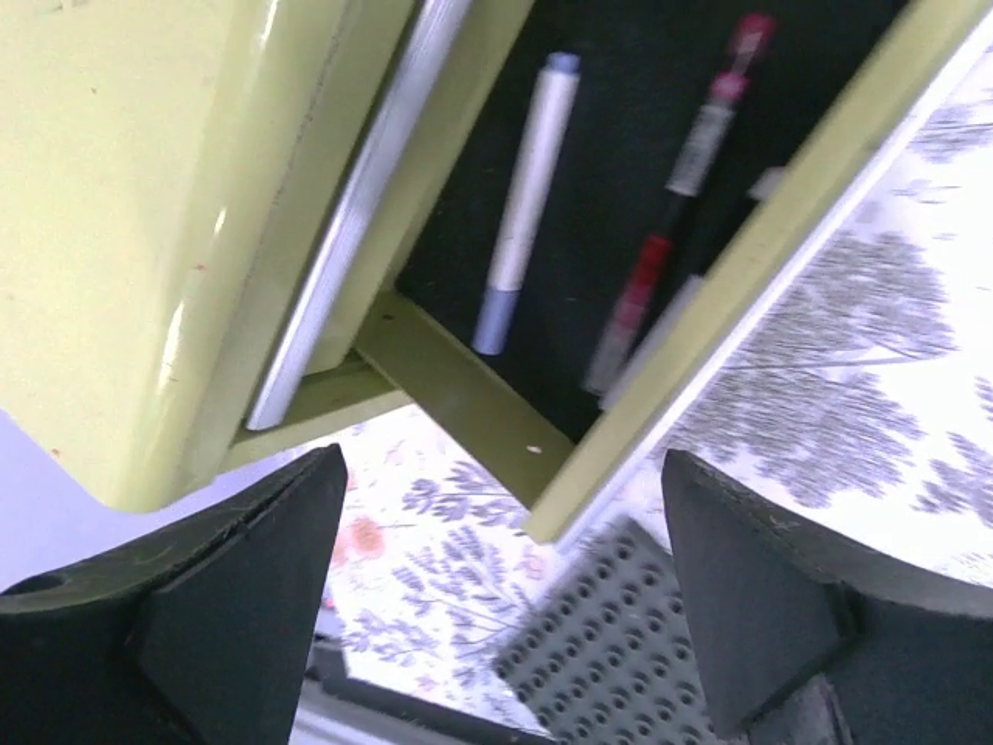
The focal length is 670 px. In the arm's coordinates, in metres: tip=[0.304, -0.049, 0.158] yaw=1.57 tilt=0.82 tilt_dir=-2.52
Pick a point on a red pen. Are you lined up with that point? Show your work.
Red pen: pixel (751, 34)
Where the gripper would land, going straight down: (630, 392)
Gap right in the image ~ 0.017 m
Gap up in the image ~ 0.114 m
Image right, in the arm's axes = (cos(yaw), sin(yaw)) = (cos(1.57), sin(1.57)) = (0.001, 1.000)
Image up, in the arm's axes = (-sin(yaw), cos(yaw)) = (-1.000, 0.001)
Move = gap right * image right + gap up * image up = 0.017 * (0.001, 1.000) + 0.114 * (-1.000, 0.001) = (-0.114, 0.017) m
Target = tip + move = (0.304, -0.049) + (-0.114, 0.017) = (0.190, -0.032) m
Length of the move = sqrt((-0.114)**2 + 0.017**2) = 0.115 m
Lined up (within 0.02 m)? 0.115 >= 0.02, so no
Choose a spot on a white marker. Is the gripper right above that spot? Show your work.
White marker: pixel (559, 76)
Where the gripper would land, going straight down: (630, 392)
Gap right in the image ~ -0.052 m
Gap up in the image ~ 0.106 m
Image right, in the arm's axes = (cos(yaw), sin(yaw)) = (cos(1.57), sin(1.57)) = (0.001, 1.000)
Image up, in the arm's axes = (-sin(yaw), cos(yaw)) = (-1.000, 0.001)
Move = gap right * image right + gap up * image up = -0.052 * (0.001, 1.000) + 0.106 * (-1.000, 0.001) = (-0.106, -0.052) m
Target = tip + move = (0.304, -0.049) + (-0.106, -0.052) = (0.198, -0.101) m
Length of the move = sqrt((-0.106)**2 + (-0.052)**2) = 0.118 m
Lined up (within 0.02 m)? 0.118 >= 0.02, so no
